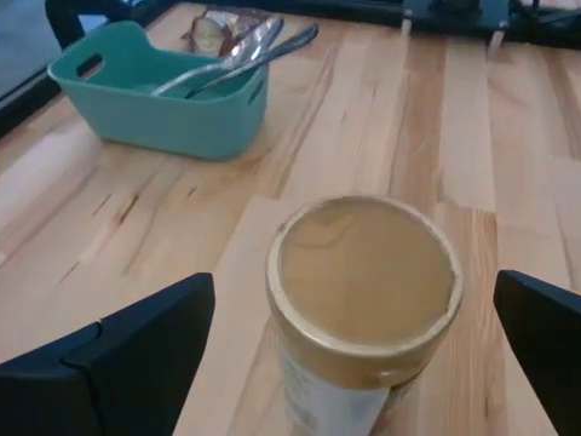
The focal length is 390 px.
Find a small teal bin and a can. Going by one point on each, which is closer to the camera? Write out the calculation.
Small teal bin: at (203, 126), depth ≈ 27.7 cm
Can: at (364, 277), depth ≈ 12.0 cm
Depths: 12.0 < 27.7
Closer: can
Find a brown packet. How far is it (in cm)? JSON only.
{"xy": [224, 23], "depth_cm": 41.3}
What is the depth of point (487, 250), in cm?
26.1
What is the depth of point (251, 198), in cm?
28.7
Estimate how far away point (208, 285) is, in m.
0.10
